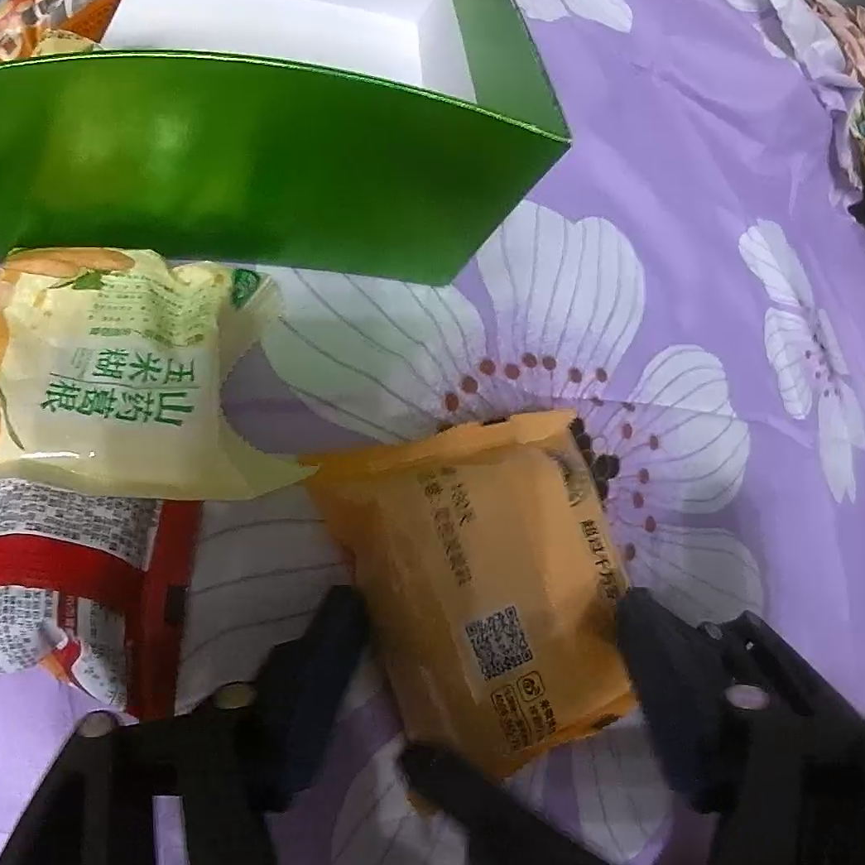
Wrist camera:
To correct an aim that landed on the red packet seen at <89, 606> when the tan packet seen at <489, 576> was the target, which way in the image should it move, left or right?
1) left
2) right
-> 2
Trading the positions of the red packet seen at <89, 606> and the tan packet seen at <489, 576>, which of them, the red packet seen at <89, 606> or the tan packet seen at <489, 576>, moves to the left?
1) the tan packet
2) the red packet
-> 1
